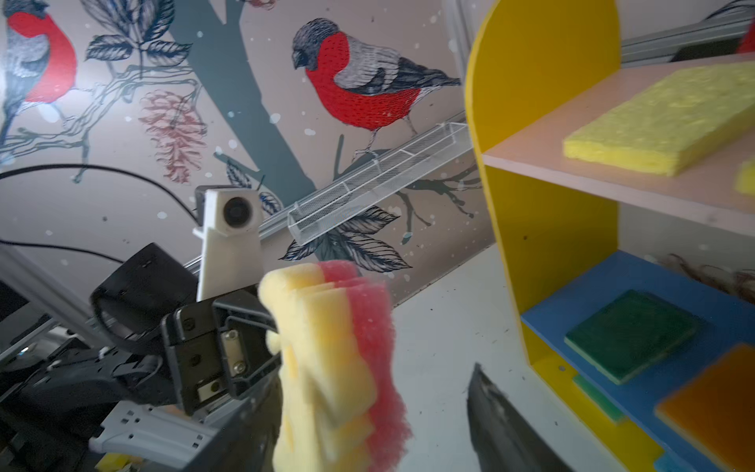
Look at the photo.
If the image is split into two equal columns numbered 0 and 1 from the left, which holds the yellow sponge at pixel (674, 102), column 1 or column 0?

column 1

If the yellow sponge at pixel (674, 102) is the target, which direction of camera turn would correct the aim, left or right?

right

